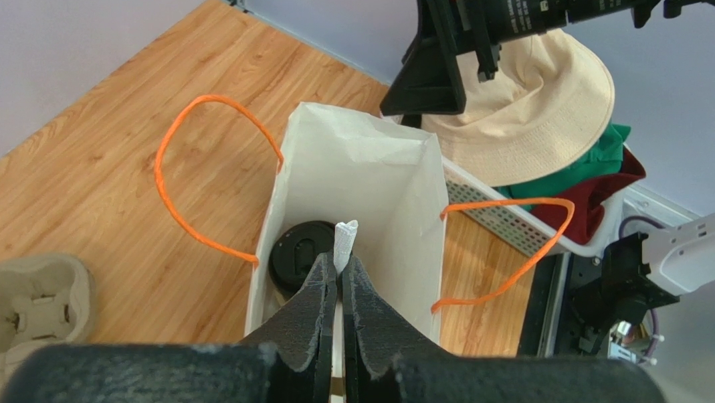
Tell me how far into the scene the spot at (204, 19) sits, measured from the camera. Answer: about 76.5 centimetres
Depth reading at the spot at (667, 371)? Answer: about 61.1 centimetres
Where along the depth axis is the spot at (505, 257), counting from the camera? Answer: about 65.3 centimetres
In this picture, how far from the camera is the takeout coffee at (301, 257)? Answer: about 44.2 centimetres
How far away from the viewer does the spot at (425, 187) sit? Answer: about 36.3 centimetres
